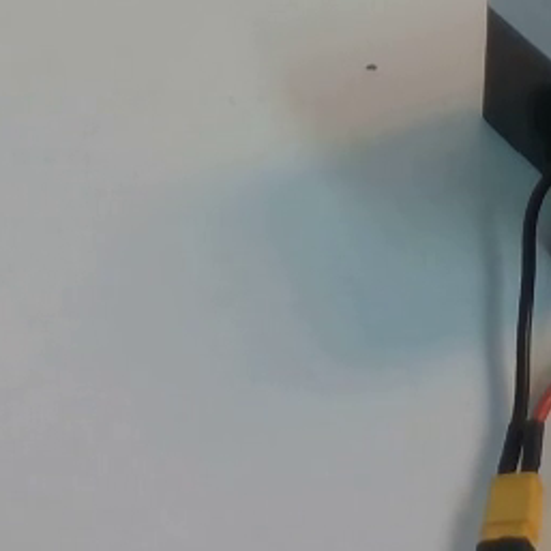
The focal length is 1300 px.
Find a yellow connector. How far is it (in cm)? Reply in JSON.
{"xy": [513, 504], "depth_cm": 24.7}
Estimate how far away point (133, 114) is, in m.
0.361
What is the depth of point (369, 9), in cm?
38.8
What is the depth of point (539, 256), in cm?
30.3
